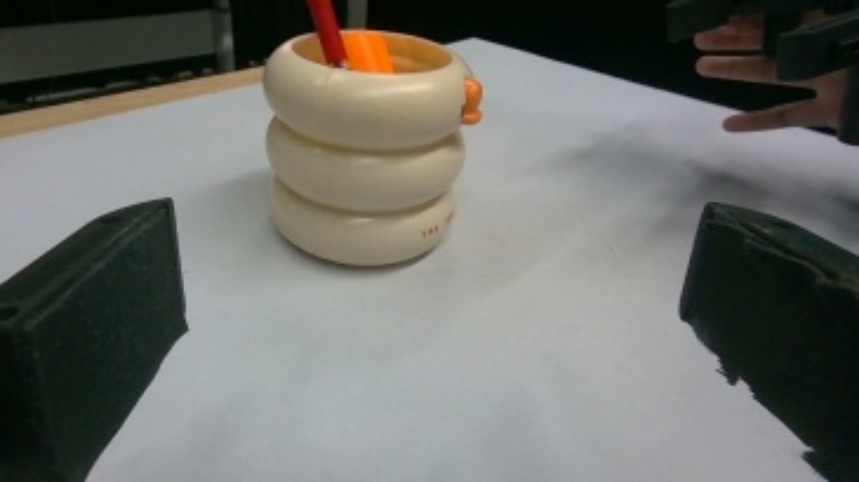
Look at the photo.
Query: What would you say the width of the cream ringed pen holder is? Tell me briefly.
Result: About 9.5 cm across.
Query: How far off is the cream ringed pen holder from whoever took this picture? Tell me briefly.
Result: Approximately 22.3 cm.
